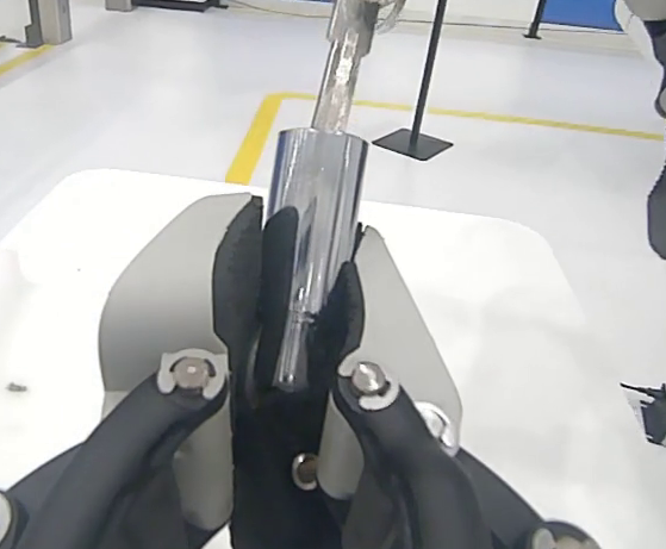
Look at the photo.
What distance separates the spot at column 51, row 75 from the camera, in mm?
About 2979 millimeters.
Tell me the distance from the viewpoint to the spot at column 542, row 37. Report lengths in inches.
I'd say 193.6 inches.
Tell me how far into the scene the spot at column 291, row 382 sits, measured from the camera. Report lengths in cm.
The spot at column 291, row 382 sits about 10.6 centimeters away.
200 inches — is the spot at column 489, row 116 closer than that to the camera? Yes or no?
yes
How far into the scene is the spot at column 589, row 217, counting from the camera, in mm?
Its depth is about 2268 millimeters.
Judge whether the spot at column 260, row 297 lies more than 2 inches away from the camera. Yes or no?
yes
